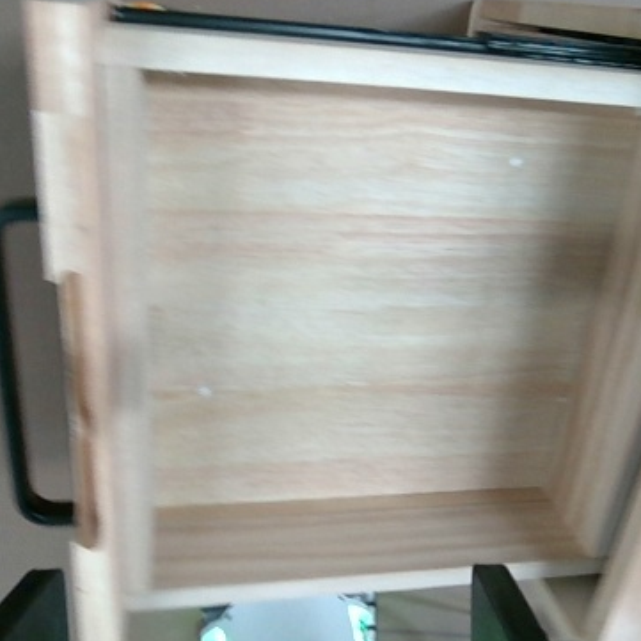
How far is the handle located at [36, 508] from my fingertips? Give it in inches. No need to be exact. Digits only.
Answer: 9
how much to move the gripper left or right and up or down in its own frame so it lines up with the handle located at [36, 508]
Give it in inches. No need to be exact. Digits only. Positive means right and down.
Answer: [-5, 3]
